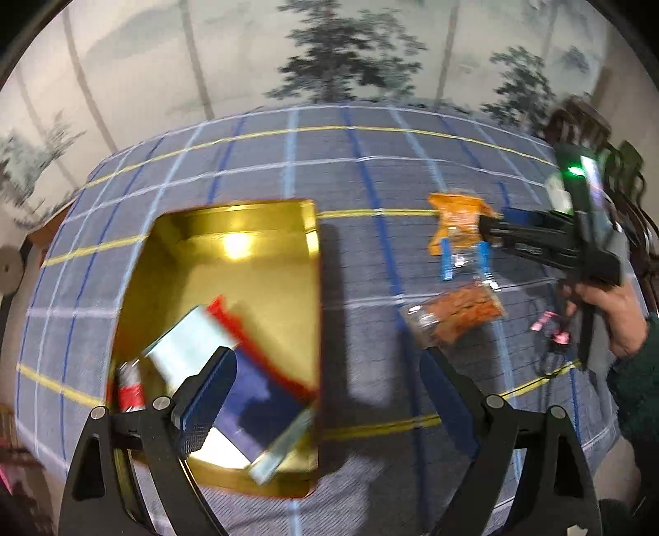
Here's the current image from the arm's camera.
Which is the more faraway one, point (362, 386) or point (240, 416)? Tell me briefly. Point (362, 386), I'd say.
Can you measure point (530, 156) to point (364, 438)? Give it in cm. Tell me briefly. Looks like 63.7 centimetres.
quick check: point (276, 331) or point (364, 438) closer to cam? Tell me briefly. Point (364, 438).
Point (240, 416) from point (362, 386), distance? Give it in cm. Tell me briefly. Somewhere around 9.8 centimetres.
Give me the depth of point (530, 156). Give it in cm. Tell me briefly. Estimated at 39.2 centimetres.
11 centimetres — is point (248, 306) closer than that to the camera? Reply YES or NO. NO
